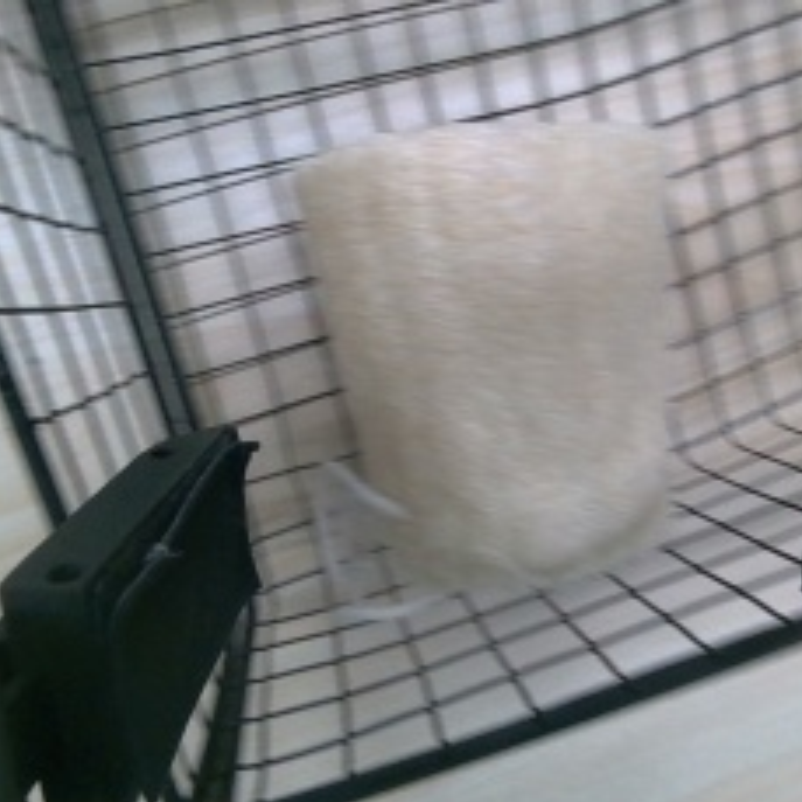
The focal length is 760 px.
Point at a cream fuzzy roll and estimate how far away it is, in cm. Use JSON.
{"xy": [495, 362], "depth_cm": 11.6}
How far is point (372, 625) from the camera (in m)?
0.185
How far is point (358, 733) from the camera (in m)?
0.187
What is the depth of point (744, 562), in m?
0.205
